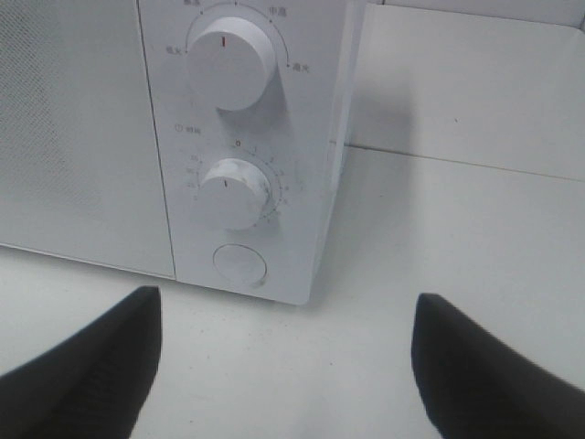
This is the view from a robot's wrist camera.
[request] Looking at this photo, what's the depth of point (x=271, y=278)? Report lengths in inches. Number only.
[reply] 11.4
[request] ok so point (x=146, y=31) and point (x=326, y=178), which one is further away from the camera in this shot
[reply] point (x=326, y=178)
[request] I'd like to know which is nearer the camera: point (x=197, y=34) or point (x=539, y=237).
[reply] point (x=197, y=34)
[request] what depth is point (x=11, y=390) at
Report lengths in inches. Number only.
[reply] 2.7
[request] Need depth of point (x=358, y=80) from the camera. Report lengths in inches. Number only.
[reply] 24.2
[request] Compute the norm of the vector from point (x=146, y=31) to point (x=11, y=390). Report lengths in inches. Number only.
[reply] 6.9
